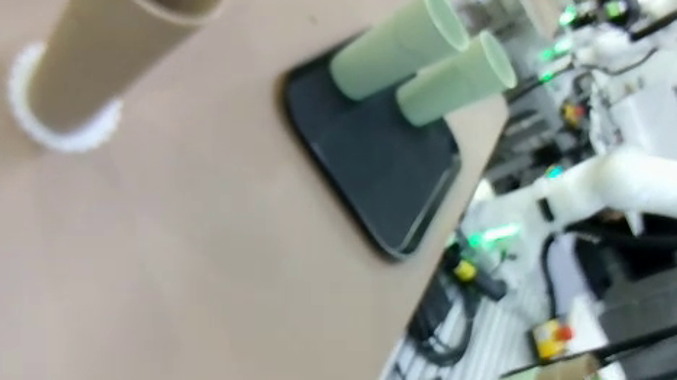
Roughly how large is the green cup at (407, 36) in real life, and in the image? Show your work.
True span ≈ 17.6 cm
Edges: (331, 75), (455, 13)
Span in the image = √((455 - 331)² + (75 - 13)²) = 139 px
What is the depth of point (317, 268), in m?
0.516
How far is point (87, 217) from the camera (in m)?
0.336
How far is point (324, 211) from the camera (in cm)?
55.3
